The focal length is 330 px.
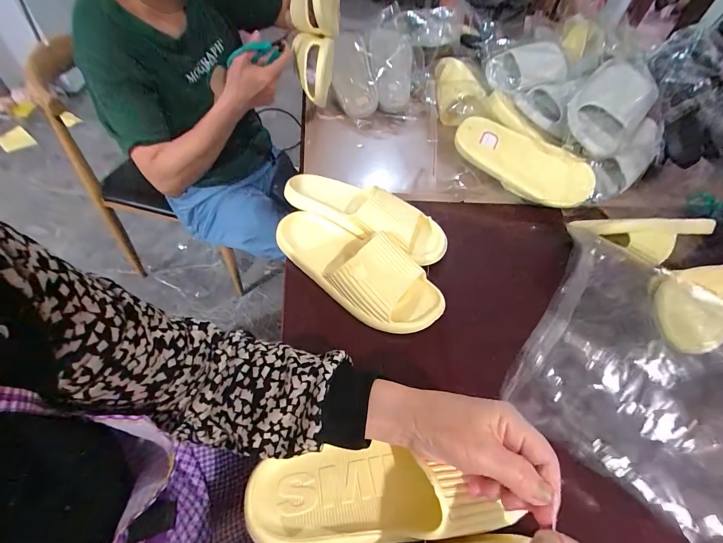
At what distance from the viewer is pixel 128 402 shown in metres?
0.269

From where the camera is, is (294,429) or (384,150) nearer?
(294,429)

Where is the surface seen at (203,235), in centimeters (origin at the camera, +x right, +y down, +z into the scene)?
(-46.0, -10.4, 96.5)

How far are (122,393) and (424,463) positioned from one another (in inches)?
9.81

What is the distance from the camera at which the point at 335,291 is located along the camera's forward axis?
1.388ft

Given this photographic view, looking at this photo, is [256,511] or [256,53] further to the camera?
[256,53]

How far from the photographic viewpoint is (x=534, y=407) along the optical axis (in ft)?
1.016

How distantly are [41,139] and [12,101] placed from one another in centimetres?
32.7

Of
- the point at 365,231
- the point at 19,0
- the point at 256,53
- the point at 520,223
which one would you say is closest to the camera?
the point at 365,231

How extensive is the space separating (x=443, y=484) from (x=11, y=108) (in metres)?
2.728

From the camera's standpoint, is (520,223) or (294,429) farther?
(520,223)

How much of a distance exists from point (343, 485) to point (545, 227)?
1.813 ft

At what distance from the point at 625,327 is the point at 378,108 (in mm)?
624

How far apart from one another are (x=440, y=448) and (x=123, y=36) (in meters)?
0.831

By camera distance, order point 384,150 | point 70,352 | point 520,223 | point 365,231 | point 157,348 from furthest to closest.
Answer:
point 384,150, point 520,223, point 365,231, point 157,348, point 70,352

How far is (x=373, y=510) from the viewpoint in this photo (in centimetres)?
28.8

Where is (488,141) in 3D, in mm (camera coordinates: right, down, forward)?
(232, -236, 602)

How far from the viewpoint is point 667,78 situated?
62.5 centimetres

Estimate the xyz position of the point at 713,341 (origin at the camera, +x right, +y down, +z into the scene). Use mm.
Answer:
(393, 78, 369)

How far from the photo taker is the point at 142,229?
1.444m

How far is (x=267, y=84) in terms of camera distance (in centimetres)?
59.0

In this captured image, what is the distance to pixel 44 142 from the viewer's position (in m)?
1.713

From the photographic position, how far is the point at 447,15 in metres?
0.865
